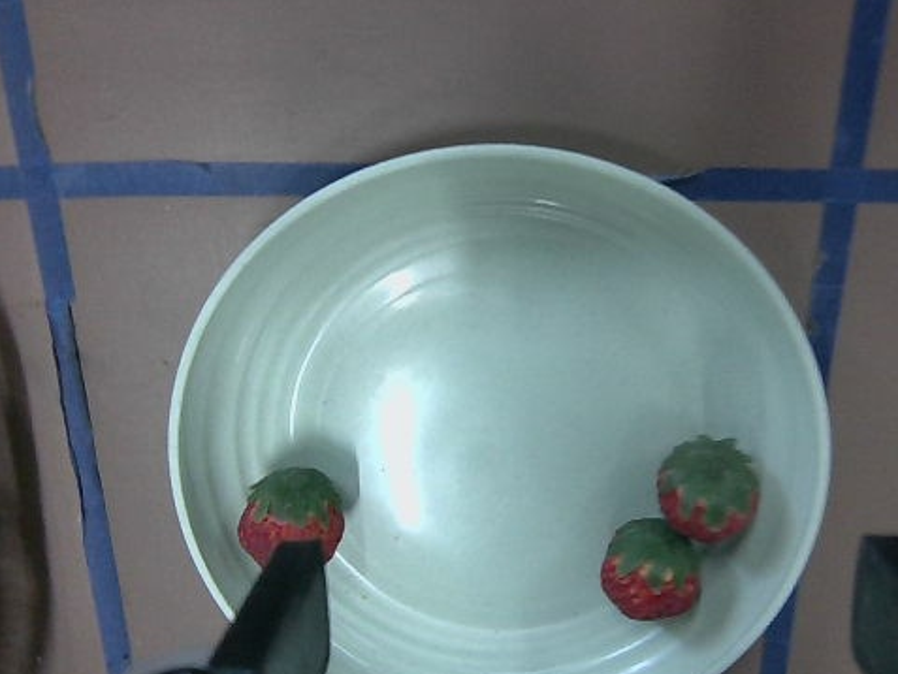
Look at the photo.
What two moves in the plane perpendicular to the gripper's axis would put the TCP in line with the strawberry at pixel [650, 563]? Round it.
right by 2 centimeters; down by 5 centimeters

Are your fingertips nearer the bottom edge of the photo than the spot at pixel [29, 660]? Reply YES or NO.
NO

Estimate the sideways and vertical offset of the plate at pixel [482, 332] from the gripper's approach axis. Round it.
left by 3 centimeters; up by 2 centimeters

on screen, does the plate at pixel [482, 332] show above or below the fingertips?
above

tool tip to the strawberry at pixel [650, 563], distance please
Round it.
11 centimeters

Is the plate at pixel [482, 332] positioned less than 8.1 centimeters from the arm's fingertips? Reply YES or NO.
NO

